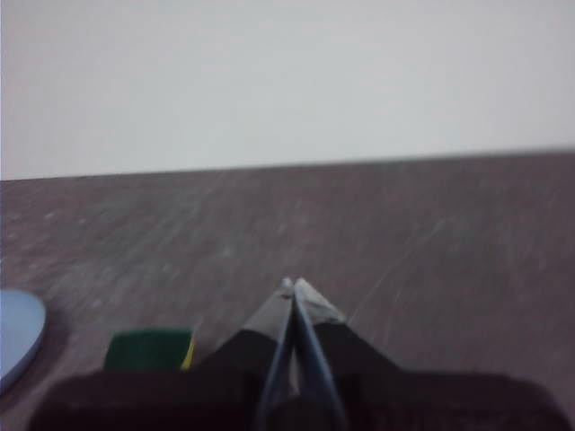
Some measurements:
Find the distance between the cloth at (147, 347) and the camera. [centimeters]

approximately 32.4 centimeters

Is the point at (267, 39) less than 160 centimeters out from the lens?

yes

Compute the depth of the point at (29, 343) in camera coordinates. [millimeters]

approximately 374 millimeters

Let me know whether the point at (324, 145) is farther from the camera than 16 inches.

yes

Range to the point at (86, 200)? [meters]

approximately 0.725 meters

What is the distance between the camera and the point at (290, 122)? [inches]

approximately 30.2 inches

